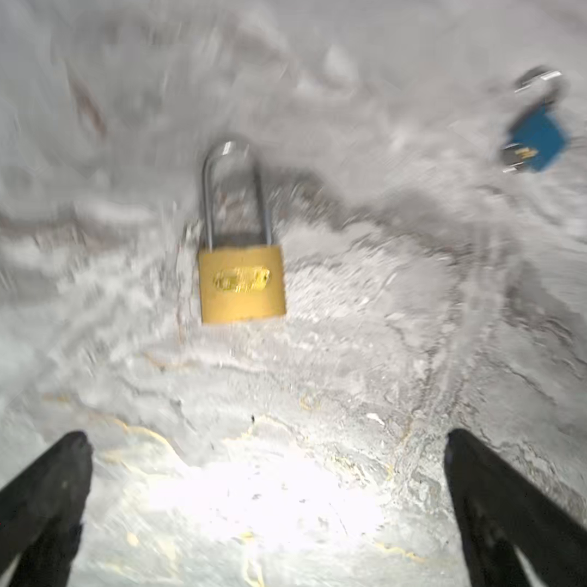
Input: Is the horizontal gap from the small blue padlock near column 535, row 145 to the left edge bigger than half the image width?
Output: yes
Input: Someone who gets it wrong says the small blue padlock near column 535, row 145 is on which side of the gripper in the camera view, right or left?
Output: left
